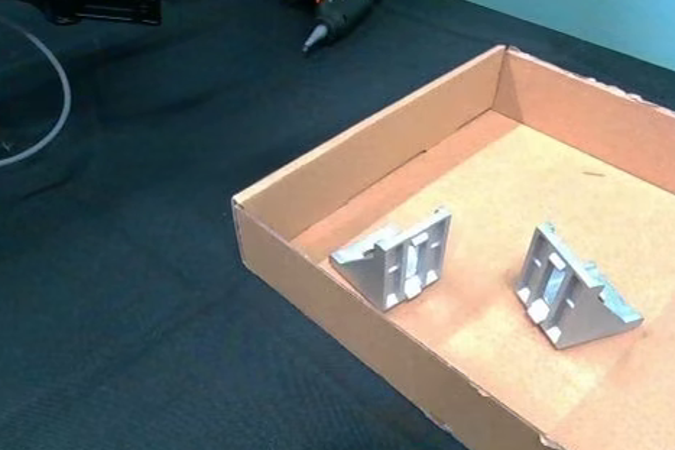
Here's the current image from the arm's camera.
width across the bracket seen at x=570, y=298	4.5cm.
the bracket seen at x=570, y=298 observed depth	21.5cm.
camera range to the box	21.0cm.
